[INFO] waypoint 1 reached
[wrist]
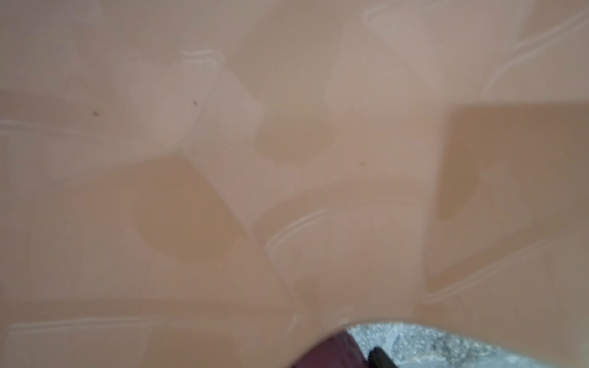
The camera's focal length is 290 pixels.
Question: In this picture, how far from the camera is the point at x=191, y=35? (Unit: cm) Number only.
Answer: 7.3

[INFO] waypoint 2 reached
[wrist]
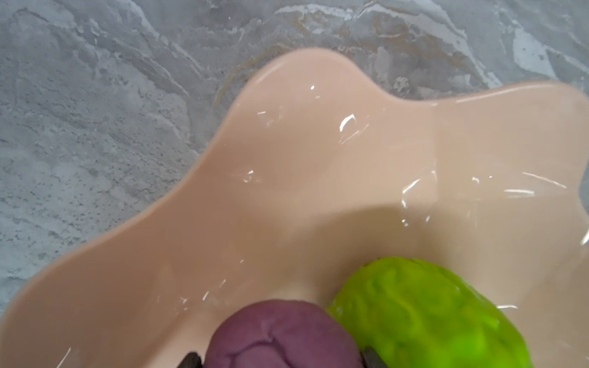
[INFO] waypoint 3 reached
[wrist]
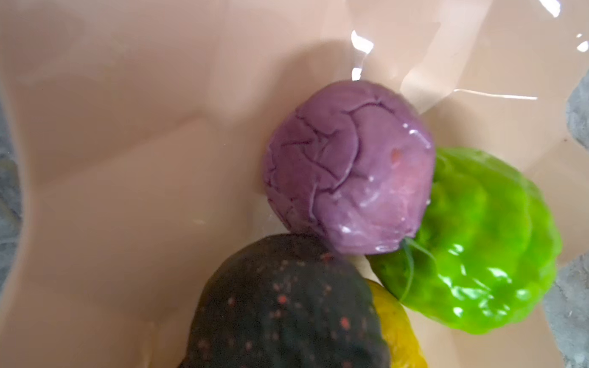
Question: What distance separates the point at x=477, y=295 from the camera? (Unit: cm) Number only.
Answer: 10.3

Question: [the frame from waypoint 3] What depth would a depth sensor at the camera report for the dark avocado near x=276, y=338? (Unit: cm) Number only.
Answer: 6.0

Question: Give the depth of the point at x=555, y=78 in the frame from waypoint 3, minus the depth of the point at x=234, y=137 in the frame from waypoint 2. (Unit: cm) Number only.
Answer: 5.0

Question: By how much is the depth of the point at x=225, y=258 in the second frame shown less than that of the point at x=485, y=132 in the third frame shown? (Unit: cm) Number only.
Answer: 3.9

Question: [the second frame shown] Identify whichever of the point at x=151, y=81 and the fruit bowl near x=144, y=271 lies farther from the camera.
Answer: point at x=151, y=81

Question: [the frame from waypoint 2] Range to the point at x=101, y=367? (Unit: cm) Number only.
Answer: 8.7

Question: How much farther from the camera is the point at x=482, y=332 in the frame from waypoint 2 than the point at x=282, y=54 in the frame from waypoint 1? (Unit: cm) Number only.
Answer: 2.1

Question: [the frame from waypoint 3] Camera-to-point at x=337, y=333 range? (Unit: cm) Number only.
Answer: 6.2

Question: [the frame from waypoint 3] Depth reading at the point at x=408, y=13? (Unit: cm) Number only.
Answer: 11.6

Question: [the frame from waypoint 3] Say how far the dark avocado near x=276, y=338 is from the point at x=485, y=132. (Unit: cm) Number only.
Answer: 15.1

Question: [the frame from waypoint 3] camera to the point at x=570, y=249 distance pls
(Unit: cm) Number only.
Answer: 16.0

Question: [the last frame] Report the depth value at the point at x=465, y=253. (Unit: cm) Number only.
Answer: 10.1

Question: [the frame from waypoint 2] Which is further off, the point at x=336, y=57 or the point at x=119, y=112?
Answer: point at x=119, y=112

